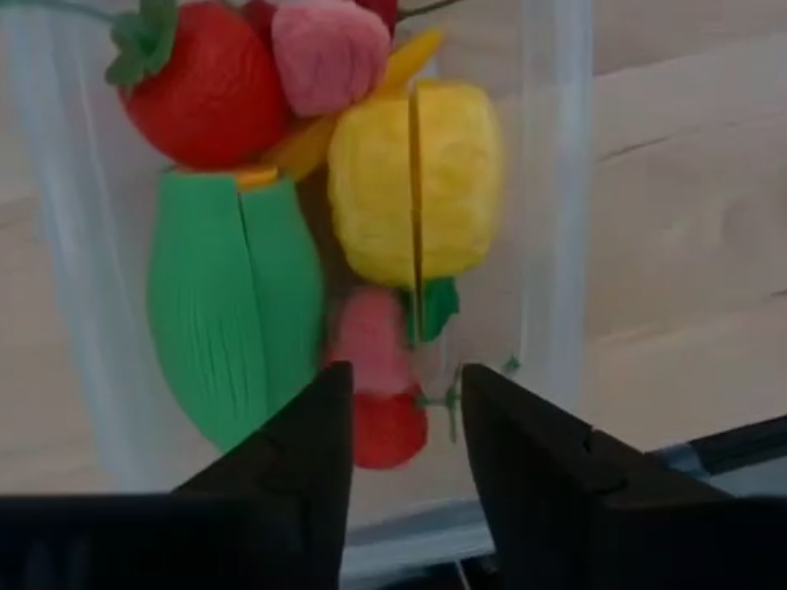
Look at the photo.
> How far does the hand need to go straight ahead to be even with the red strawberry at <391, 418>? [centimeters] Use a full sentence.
The gripper's remaining advance to be level with the red strawberry at <391, 418> is 4.0 centimeters.
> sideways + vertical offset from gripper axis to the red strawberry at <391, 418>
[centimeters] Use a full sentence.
The sideways and vertical offset from the gripper's axis to the red strawberry at <391, 418> is 0.1 centimeters to the left and 3.2 centimeters down.
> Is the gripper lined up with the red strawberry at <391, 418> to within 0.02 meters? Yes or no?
No
